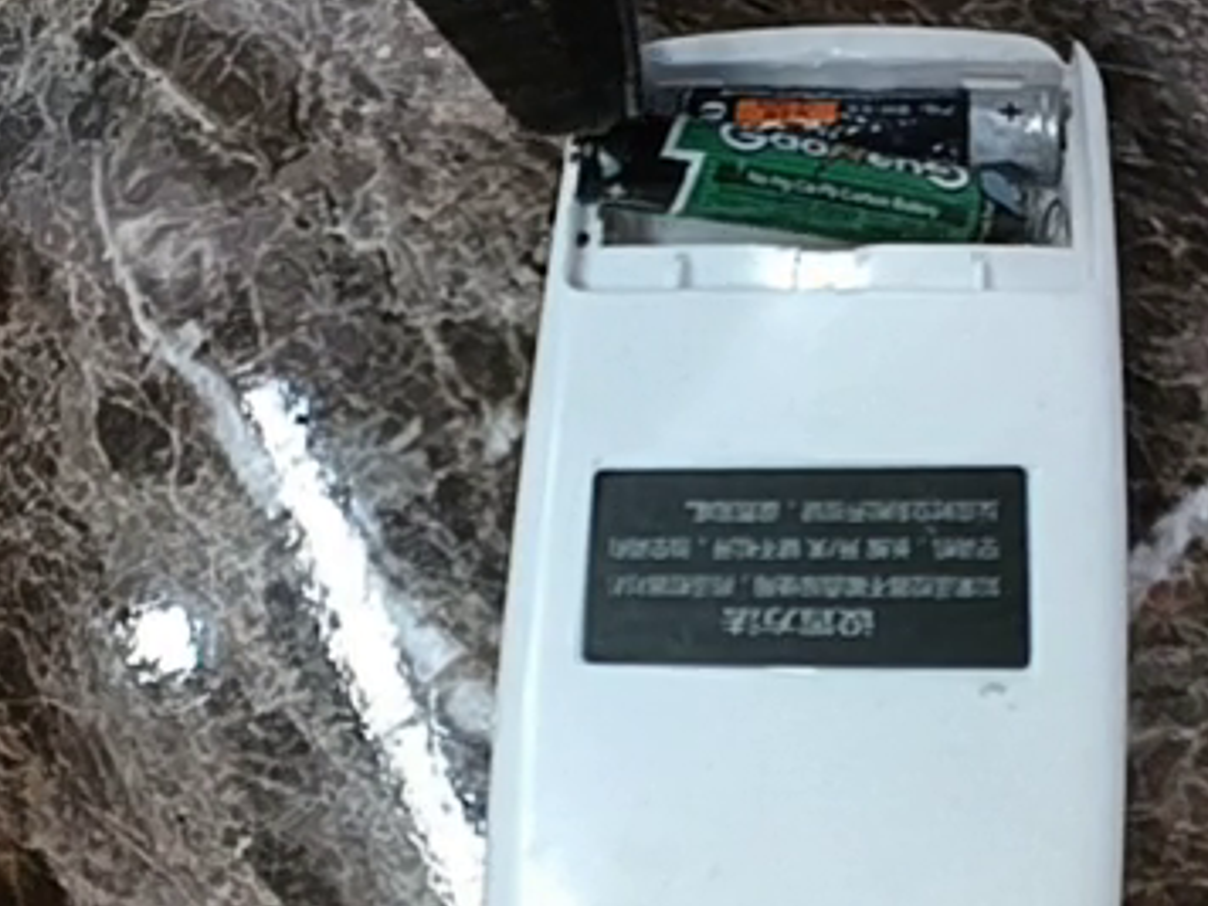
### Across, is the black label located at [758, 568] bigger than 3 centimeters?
no

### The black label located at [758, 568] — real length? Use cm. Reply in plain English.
About 3.6 centimeters.

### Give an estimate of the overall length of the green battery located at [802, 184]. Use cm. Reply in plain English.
It measures roughly 4.4 centimeters.

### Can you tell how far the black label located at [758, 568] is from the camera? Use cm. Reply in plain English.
Depth: 9.5 centimeters.

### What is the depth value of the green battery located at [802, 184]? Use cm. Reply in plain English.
Close to 10.7 centimeters.

